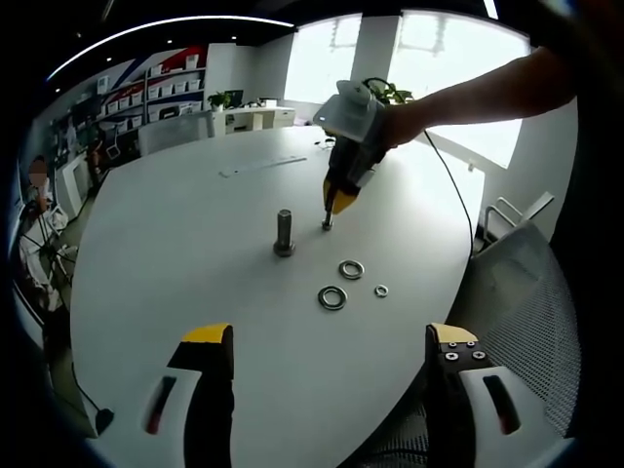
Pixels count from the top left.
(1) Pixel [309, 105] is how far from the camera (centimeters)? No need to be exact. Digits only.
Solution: 379
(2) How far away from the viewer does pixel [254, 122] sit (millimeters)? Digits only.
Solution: 3739
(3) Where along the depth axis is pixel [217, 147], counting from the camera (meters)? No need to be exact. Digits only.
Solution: 0.74
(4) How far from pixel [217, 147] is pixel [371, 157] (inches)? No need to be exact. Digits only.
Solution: 30
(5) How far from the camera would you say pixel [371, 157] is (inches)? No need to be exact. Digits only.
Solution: 10
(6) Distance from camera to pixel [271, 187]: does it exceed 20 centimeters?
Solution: yes
